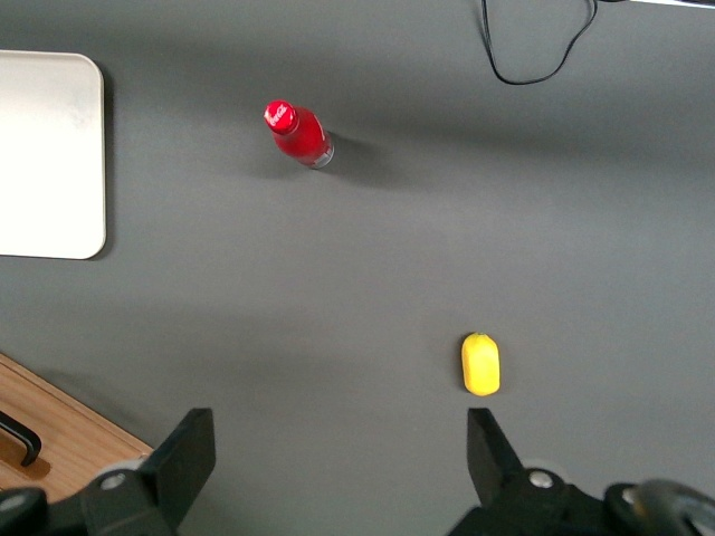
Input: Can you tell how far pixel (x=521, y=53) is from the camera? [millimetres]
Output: 545 mm
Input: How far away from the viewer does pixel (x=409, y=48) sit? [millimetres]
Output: 545 mm
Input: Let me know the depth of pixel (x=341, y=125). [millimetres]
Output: 561 mm
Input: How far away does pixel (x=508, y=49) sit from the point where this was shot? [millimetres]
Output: 545 mm
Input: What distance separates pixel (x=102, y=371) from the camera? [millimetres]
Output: 610 mm
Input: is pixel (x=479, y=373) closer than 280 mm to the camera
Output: nope
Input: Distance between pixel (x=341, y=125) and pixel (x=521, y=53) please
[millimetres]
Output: 236 mm
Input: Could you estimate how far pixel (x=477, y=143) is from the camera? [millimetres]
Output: 561 mm
